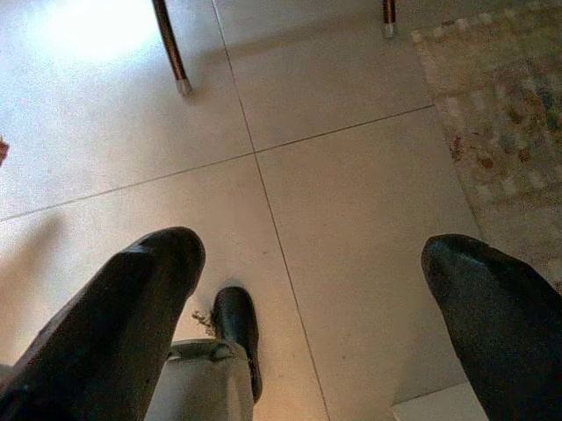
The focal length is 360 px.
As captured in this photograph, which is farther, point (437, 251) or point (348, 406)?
point (348, 406)

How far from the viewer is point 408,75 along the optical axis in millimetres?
689

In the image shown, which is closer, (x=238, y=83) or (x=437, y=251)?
(x=437, y=251)

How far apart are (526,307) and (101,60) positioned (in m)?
0.791

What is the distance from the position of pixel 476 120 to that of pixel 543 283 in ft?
2.337

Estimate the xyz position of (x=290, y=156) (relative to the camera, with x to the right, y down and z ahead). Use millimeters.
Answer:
(18, -92, 661)

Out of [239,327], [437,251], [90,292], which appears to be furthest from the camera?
[239,327]

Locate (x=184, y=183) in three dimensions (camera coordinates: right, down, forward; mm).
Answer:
(-175, -42, 652)

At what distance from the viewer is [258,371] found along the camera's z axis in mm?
604

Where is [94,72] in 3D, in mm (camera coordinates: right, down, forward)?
(-356, -258, 682)

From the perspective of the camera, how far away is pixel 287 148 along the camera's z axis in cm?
66.3

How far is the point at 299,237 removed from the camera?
25.18 inches

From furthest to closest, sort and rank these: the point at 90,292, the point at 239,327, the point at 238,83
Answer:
the point at 238,83, the point at 239,327, the point at 90,292

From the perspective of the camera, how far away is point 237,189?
65.1 centimetres

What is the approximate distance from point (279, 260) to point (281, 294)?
0.191 ft

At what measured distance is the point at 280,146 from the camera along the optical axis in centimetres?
66.3

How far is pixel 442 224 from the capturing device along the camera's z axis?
651 millimetres

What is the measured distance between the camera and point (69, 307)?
0.063m

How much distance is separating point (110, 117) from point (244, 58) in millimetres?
278

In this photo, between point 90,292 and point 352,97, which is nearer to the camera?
point 90,292

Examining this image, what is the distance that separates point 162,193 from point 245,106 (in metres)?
0.224

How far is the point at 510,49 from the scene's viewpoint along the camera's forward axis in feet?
2.295

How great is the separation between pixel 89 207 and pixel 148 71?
28.0 cm
